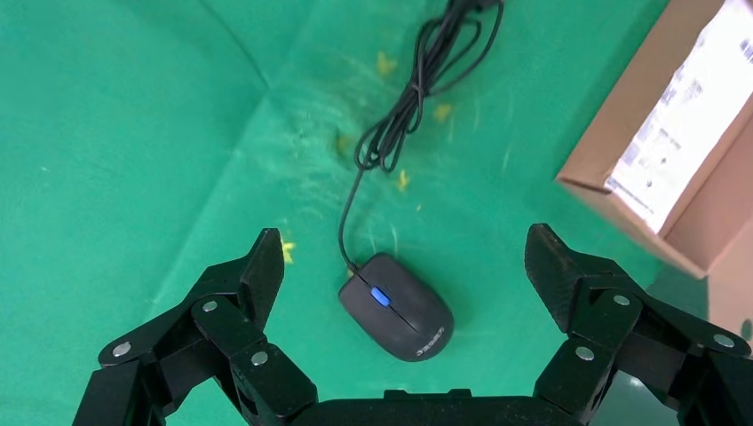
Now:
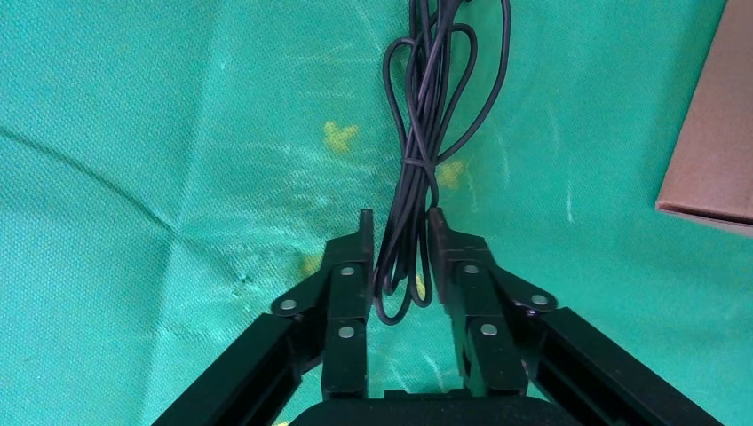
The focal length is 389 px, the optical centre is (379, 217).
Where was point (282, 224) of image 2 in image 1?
[336, 106]
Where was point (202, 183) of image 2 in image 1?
[296, 64]
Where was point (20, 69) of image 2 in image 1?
out of view
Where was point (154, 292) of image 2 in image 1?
[243, 124]
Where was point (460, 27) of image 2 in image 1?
[475, 22]
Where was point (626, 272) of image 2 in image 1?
[528, 217]
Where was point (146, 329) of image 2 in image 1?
[228, 147]
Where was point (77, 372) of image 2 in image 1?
[177, 161]
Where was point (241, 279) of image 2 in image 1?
[300, 134]
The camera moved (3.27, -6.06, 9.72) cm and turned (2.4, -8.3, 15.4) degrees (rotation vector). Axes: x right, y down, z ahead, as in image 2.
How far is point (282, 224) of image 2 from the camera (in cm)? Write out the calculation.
Same point in image 1: (336, 106)
Lens distortion: small
With the camera's turn undone = (336, 106) rotated by (-2.4, 8.3, -15.4) degrees = (367, 132)
Shift in y = 132 - 224 = -92 px
Pixels from centre = 132 - 217 = -85 px
Depth = (focal length * move down - pixels from centre * move ahead) / shift = (389 * (-6.06) - (-85) * 9.72) / (-92) = (-2357.34 - (-826.2)) / (-92) = -1531.14 / (-92) = 16.6 cm
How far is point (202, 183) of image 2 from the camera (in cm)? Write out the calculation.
Same point in image 1: (296, 64)
Lens distortion: small
With the camera's turn undone = (296, 64) rotated by (-2.4, 8.3, -15.4) degrees = (320, 105)
Shift in x = 320 - 202 = 118 px
Pixels from centre = 320 - 379 = -59 px
Depth = (focal length * move right - pixels from centre * move ahead) / shift = (389 * 3.27 - (-59) * 9.72) / 118 = (1272.03 - (-573.48)) / 118 = 1845.51 / 118 = 15.6 cm
